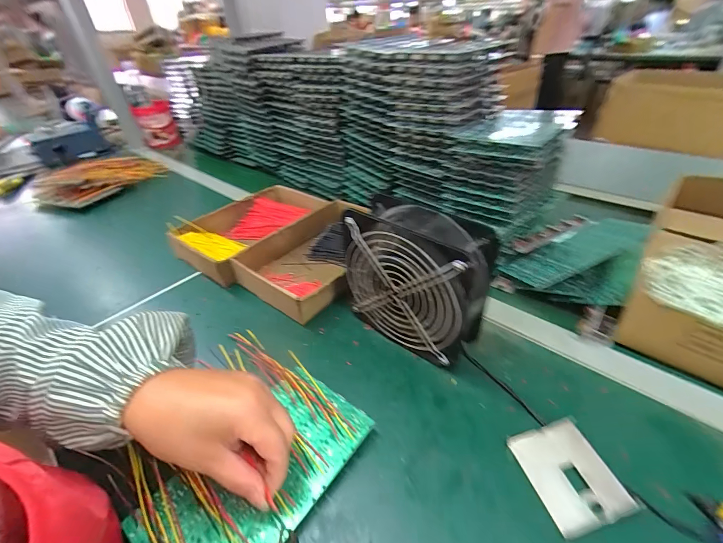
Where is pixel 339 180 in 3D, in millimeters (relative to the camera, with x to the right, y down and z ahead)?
(-46, -192, 696)

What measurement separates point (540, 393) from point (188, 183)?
0.882 metres

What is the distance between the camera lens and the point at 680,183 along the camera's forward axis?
0.593 m

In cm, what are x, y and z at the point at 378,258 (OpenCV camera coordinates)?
(1.7, -1.3, 33.5)

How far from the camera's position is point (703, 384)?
33.5 cm

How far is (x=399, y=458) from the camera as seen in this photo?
28.7 cm

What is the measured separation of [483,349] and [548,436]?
0.346ft

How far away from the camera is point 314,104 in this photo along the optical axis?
62.5cm

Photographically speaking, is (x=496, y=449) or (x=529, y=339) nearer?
(x=496, y=449)

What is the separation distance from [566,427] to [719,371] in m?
0.179

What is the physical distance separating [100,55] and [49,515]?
1355 millimetres

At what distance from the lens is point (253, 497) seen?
9.03 inches

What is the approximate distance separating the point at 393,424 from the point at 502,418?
4.02 inches

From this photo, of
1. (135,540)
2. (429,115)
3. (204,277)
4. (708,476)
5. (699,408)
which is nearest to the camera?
(135,540)

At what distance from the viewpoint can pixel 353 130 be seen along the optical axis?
23.53 inches

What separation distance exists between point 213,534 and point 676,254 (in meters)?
0.665

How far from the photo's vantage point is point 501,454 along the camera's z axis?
285 mm

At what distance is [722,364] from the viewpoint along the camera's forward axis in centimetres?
31.7

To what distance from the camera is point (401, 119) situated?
0.484 meters

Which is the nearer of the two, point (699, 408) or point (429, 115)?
point (699, 408)

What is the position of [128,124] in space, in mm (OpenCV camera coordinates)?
(-767, -485, 1092)

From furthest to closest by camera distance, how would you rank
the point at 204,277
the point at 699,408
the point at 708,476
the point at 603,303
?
the point at 204,277 → the point at 603,303 → the point at 699,408 → the point at 708,476

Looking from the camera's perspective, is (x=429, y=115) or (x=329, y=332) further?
(x=429, y=115)
